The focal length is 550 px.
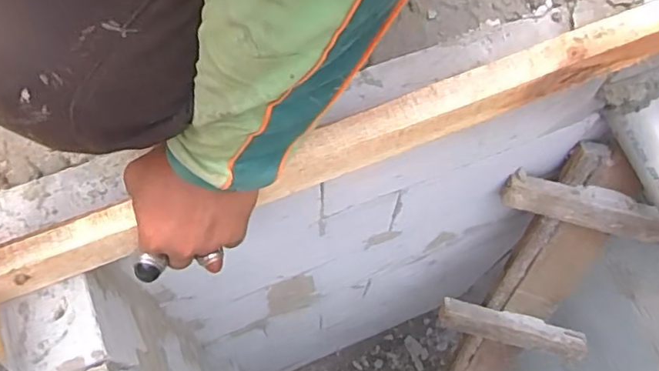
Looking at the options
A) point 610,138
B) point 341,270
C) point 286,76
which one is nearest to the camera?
point 286,76

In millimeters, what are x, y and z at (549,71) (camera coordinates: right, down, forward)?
(216, -111, 537)

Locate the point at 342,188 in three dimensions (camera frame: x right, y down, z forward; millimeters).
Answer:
(16, 4, 673)

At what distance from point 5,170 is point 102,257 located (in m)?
0.15

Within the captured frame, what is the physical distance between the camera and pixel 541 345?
3.629 feet

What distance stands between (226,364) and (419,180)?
71.7cm

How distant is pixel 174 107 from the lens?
1.227 ft

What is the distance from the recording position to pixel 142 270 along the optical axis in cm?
46.2

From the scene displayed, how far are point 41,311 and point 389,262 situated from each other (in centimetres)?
68.5

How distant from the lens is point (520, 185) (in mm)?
887

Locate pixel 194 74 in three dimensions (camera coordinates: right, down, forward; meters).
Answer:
(-0.087, -0.072, 0.362)

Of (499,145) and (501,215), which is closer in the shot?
(499,145)

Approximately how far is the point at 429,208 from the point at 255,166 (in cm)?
51.3

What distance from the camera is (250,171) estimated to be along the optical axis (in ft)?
1.39

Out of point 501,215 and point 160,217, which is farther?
point 501,215

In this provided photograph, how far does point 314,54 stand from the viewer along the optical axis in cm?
28.5

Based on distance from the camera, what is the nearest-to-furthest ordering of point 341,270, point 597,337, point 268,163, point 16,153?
point 268,163 < point 16,153 < point 341,270 < point 597,337

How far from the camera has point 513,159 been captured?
33.31 inches

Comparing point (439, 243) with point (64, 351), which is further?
point (439, 243)

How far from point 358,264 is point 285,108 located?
0.67 m

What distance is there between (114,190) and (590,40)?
1.620ft

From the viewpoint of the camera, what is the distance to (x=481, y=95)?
52.3 cm

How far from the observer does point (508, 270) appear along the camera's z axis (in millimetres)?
1087
